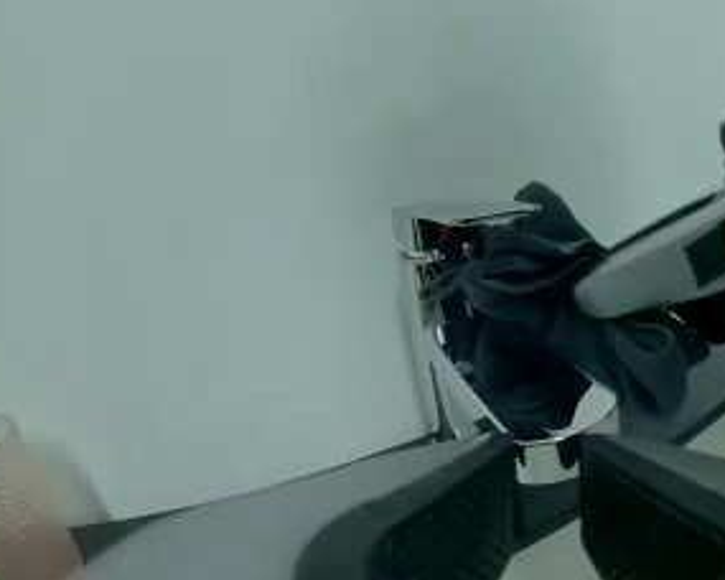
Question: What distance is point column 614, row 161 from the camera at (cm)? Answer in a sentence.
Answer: Looking through the camera, point column 614, row 161 is about 26.5 centimeters away.

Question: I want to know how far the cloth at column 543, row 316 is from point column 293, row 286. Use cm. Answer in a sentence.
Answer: The real-world distance between the cloth at column 543, row 316 and point column 293, row 286 is approximately 15.7 centimeters.

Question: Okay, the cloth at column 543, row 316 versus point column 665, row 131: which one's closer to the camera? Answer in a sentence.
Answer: Measured from the camera, the closer of the cloth at column 543, row 316 and point column 665, row 131 is the cloth at column 543, row 316.

